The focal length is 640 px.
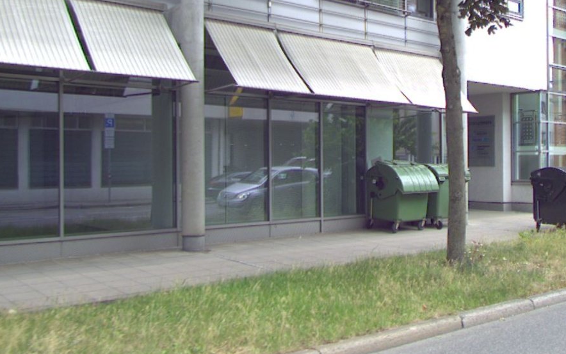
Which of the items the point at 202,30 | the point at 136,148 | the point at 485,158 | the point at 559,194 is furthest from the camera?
the point at 485,158

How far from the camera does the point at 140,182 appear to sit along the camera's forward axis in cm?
1255

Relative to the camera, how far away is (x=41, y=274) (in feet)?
28.6

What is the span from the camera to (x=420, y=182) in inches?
537

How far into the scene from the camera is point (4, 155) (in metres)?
17.5

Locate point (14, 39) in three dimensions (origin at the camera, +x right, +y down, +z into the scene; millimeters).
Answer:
(-3635, -1799, 8706)

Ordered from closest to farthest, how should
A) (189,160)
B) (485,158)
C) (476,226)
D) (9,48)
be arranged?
(9,48), (189,160), (476,226), (485,158)

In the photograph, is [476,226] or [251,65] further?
[476,226]

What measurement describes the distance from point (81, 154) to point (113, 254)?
5277mm

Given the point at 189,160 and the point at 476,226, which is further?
the point at 476,226

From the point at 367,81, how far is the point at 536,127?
42.0ft

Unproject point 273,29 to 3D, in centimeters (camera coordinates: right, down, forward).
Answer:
(-19, -279, 1237)

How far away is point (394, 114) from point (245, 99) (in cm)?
618

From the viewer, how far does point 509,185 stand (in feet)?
64.1

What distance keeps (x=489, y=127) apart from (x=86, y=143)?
12133 mm

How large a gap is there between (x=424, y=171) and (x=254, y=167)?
3.84m

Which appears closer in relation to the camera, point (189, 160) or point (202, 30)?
point (189, 160)

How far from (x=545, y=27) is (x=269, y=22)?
1066 cm

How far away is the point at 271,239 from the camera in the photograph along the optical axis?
12.1 meters

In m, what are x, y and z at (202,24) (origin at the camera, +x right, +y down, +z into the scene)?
(-1.36, -2.51, 10.81)

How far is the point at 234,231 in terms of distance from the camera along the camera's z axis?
39.7 ft

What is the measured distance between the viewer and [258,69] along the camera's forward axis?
11096 mm

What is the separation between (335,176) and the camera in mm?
14506
